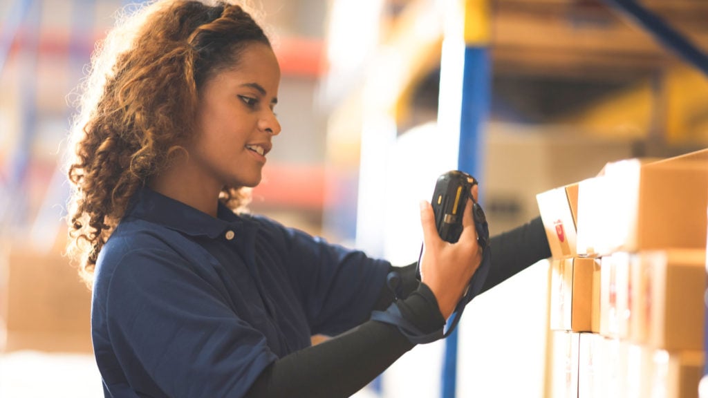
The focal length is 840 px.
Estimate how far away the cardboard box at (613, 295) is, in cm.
138.0
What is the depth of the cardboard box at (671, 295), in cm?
119.1
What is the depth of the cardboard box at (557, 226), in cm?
168.1
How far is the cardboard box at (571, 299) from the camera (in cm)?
152.4
